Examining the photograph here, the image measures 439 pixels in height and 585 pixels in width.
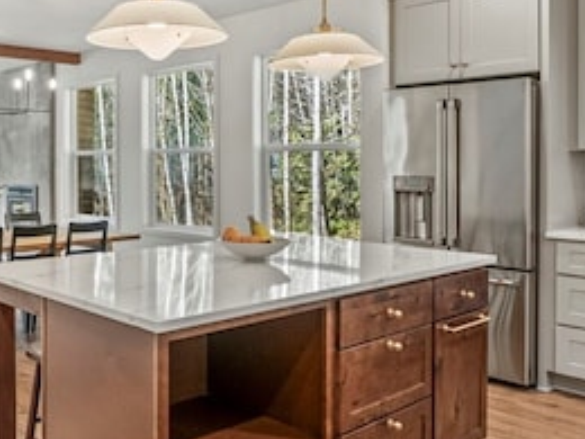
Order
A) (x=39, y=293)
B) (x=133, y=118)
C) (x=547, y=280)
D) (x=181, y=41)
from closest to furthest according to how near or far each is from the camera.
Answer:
(x=39, y=293) < (x=181, y=41) < (x=547, y=280) < (x=133, y=118)

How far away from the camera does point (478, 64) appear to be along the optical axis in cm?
450

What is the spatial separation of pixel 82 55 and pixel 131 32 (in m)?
6.06

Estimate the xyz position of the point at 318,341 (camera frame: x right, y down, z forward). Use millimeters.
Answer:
(69, 400, 2431)

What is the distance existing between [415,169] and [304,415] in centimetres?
249

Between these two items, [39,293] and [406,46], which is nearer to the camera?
[39,293]

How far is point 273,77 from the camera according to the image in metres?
6.32

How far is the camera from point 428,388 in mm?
2930

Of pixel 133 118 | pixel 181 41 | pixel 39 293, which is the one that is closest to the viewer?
pixel 39 293

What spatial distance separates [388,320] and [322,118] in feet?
11.6

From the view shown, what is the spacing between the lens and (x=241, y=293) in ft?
7.16

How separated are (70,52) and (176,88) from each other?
1824 mm

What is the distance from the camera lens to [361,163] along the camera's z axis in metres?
5.08

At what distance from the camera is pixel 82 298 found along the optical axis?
6.55 feet

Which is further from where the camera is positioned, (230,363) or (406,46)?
(406,46)

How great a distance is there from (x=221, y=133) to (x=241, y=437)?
14.4 ft

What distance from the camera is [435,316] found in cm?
294

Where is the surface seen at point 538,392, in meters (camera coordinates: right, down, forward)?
(1.34, 0.97, 4.43)

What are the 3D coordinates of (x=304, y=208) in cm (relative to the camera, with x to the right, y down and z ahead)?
(7, -10, 617)

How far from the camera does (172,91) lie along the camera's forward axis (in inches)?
278

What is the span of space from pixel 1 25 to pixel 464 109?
14.7 feet

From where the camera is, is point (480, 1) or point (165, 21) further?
point (480, 1)

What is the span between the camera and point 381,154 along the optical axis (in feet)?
16.1
